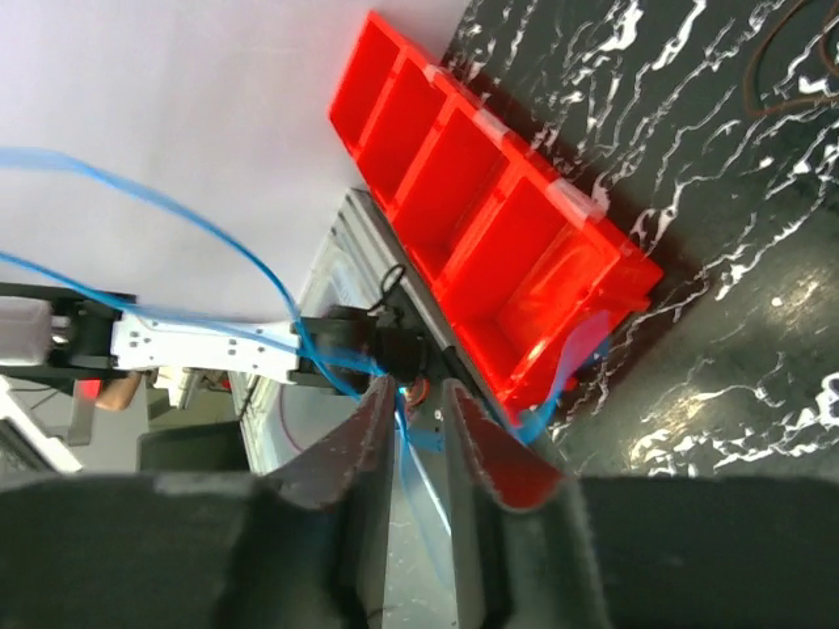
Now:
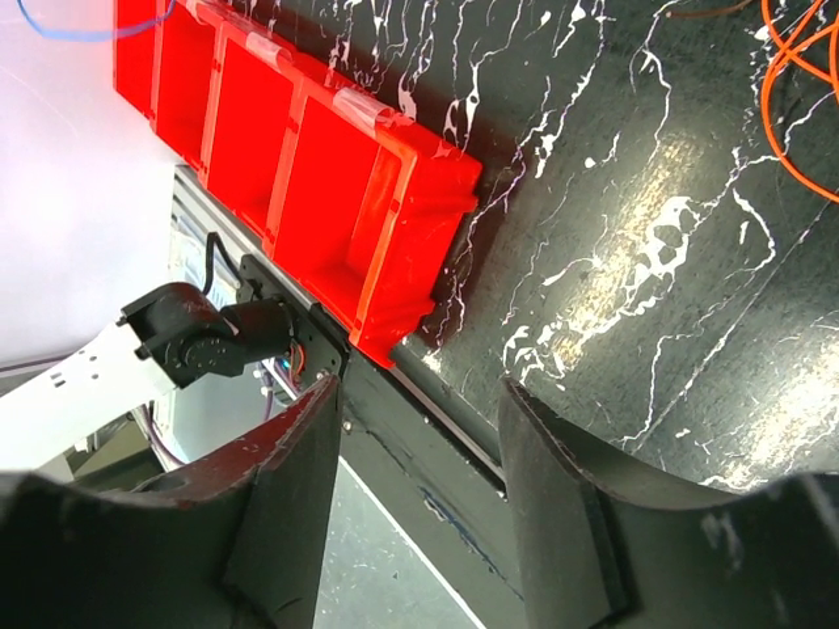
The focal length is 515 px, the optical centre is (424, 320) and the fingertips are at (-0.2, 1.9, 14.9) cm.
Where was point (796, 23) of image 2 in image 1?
out of view
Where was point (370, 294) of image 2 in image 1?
[533, 360]
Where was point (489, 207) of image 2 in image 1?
[659, 312]
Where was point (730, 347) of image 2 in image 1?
out of view
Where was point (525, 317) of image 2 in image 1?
[667, 422]
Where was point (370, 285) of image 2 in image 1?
[534, 353]
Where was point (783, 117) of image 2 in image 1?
out of view
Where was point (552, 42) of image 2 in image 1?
[767, 185]
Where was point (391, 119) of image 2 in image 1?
[599, 218]
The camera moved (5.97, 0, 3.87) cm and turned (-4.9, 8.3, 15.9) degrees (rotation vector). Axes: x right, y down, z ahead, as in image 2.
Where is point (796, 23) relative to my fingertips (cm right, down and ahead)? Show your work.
Same point in image 1: out of view, so can't triangulate
Estimated depth ≈ 22.3 cm
Right of the camera ≈ 16.3 cm
Down from the camera ≈ -13.0 cm
Offset = (right, down, depth) - fingertips = (16.3, -13.0, 22.3) - (-0.2, 1.9, 14.9) = (16.5, -14.9, 7.4) cm
Would the fingertips close on that exact spot? no
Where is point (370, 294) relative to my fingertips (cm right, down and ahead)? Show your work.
Same point in image 1: (533, 360)
Lens distortion: small
With the camera's turn undone = (533, 360) rotated by (4.9, -8.3, -15.9) degrees = (458, 295)
Shift in x = 458 - 370 = 88 px
Pixels from centre = 458 - 424 = 34 px
Depth = (focal length * move right - pixels from centre * move ahead) / shift = (515 * 5.97 - 34 * 3.87) / 88 = (3074.55 - 131.58) / 88 = 2942.97 / 88 = 33.4 cm
Right of the camera = (x - centre x) * depth / focal length = (370 - 424) * 33.4 / 515 = -3.5 cm
Down from the camera = (y - centre y) * depth / focal length = (294 - 320) * 33.4 / 515 = -1.7 cm
Offset = (right, down, depth) - fingertips = (-3.5, -1.7, 33.4) - (-0.2, 1.9, 14.9) = (-3.3, -3.6, 18.5) cm
Would the fingertips close on that exact spot? no
